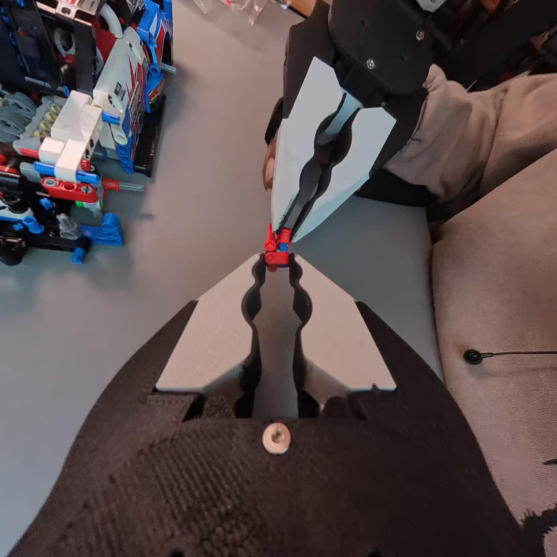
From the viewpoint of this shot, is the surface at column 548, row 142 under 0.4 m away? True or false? True.
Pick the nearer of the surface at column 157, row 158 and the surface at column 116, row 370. The surface at column 116, row 370.
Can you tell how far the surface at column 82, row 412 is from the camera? 0.113 m.
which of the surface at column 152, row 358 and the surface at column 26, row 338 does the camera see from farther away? The surface at column 26, row 338.
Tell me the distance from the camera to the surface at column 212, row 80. 0.262 m.
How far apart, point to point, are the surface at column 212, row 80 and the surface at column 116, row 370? 0.304 m.
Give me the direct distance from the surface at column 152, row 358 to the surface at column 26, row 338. 0.099 m.
